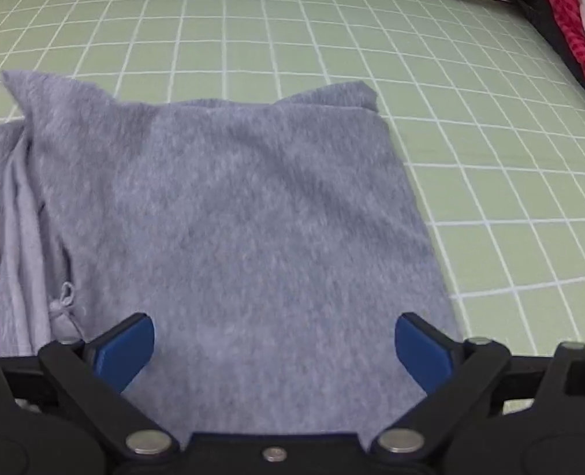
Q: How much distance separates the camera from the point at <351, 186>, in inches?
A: 8.5
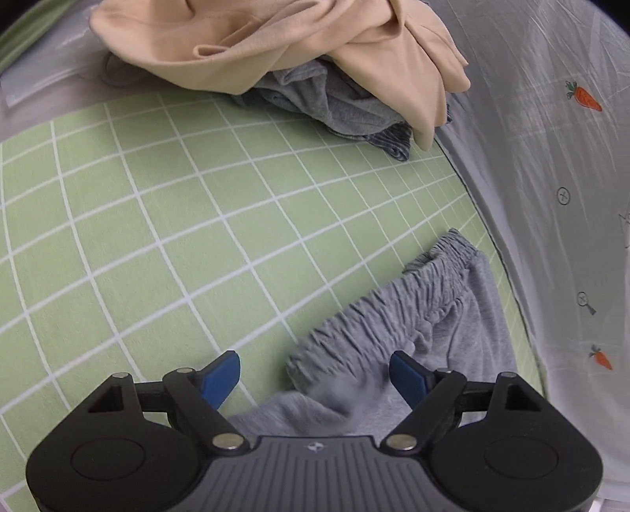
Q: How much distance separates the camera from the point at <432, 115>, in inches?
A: 11.5
